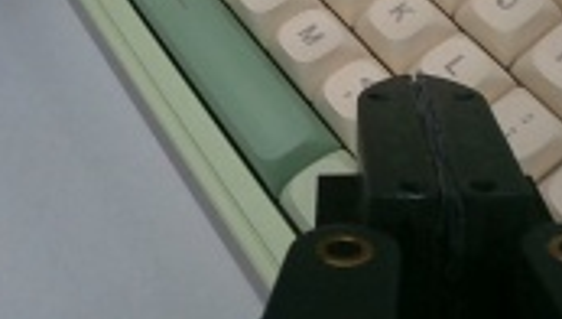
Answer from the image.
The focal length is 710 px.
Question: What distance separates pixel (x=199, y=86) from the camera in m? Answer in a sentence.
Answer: Pixel (x=199, y=86) sits about 0.166 m away.

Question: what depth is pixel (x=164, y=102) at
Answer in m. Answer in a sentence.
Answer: It's roughly 0.171 m from the lens.

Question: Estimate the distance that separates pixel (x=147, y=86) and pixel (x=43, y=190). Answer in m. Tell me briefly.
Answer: Roughly 0.044 m in a straight line.

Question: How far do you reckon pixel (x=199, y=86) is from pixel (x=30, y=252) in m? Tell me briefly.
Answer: 0.063 m or so.

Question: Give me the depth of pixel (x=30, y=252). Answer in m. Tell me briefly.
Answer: 0.187 m.

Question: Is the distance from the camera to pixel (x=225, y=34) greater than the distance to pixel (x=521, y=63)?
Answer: Yes

